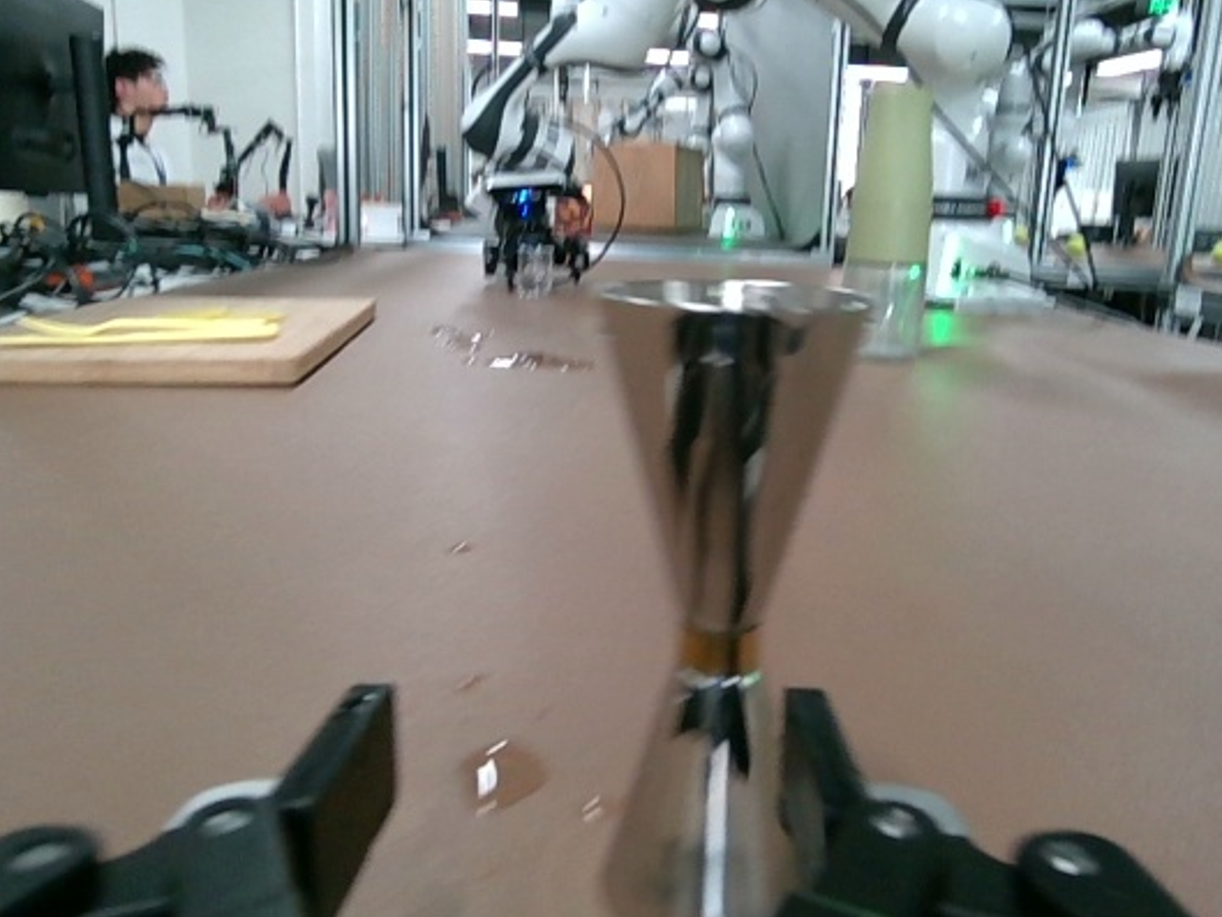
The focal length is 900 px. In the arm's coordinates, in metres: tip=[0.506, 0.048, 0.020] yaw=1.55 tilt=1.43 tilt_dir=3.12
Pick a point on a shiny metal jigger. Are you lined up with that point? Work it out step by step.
Shiny metal jigger: at (726, 583)
Going straight down, the gripper lands at: (587, 883)
Gap right in the picture: about 0.025 m
Gap up in the picture: about 0.004 m
Picture right, in the arm's axes = (cos(yaw), sin(yaw)) = (cos(1.55), sin(1.55)) = (0.021, 1.000)
Picture up, in the arm's axes = (-sin(yaw), cos(yaw)) = (-1.000, 0.021)
Move = gap right * picture right + gap up * picture up = 0.025 * (0.021, 1.000) + 0.004 * (-1.000, 0.021) = (-0.003, 0.025) m
New position = tip + move = (0.506, 0.048) + (-0.003, 0.025) = (0.503, 0.073) m
Distance to move = sqrt((-0.003)^2 + 0.025^2) = 0.025 m
Lined up (within 0.02 m)? 0.025 >= 0.02, so no
